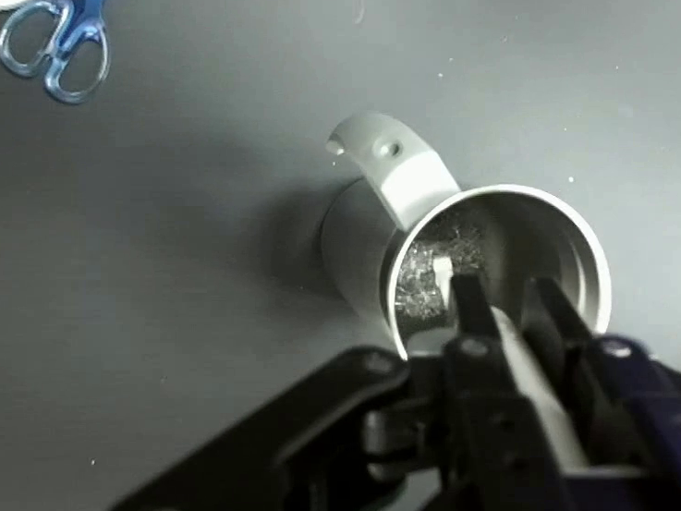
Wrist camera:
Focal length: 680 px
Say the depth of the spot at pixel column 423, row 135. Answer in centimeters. ~46.8 centimeters
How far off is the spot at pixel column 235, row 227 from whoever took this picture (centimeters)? ~46.3 centimeters
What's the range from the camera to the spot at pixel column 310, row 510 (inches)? ~4.0 inches
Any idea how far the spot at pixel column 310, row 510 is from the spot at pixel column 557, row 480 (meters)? ~0.038 meters
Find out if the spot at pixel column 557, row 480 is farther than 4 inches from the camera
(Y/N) N
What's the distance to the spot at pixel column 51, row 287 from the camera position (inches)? ~18.0 inches
